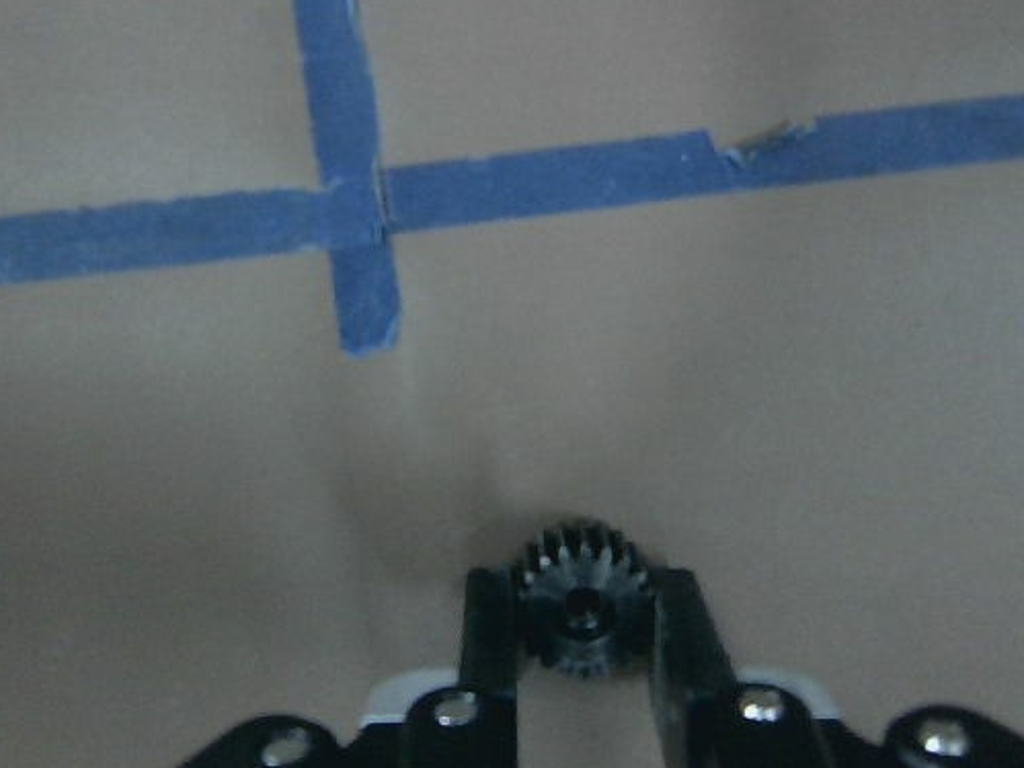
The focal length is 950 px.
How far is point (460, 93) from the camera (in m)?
0.143
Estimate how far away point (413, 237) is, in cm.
14.5
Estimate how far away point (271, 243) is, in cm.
14.4
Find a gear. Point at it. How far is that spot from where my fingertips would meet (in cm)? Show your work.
Where the fingertips would meet: at (580, 628), depth ≈ 16.0 cm
Gear: at (579, 576), depth ≈ 14.8 cm
Ahead = object depth − fingertip depth = 14.8 − 16.0 = -1.2 cm
Right of the fingertips ≈ -0.1 cm
Down from the fingertips ≈ -1.3 cm
Total distance = √(ahead² + right² + down²) = √((-1.2)² + (-0.1)² + (-1.3)²) = 1.8 cm
